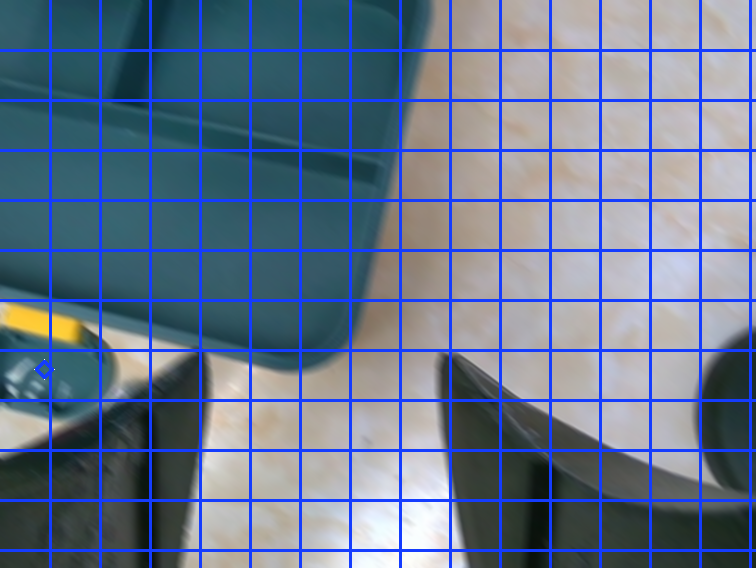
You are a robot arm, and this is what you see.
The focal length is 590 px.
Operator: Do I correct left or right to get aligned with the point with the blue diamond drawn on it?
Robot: left
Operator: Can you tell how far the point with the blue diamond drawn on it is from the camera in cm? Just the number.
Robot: 21.5
